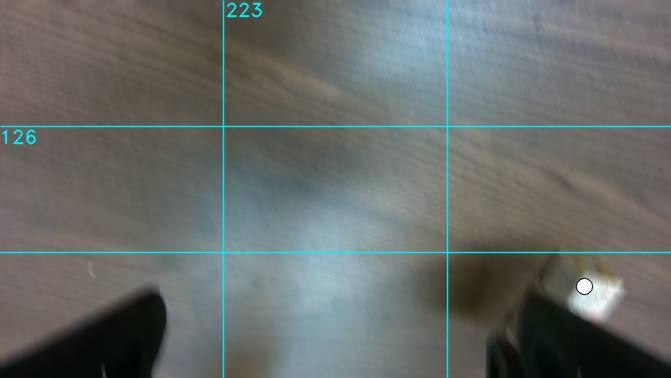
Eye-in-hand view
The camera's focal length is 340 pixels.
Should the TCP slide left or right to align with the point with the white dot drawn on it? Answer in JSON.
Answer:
{"estimate": "right"}
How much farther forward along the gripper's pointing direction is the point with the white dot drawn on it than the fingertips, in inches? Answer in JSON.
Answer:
{"estimate_in": 4.1}
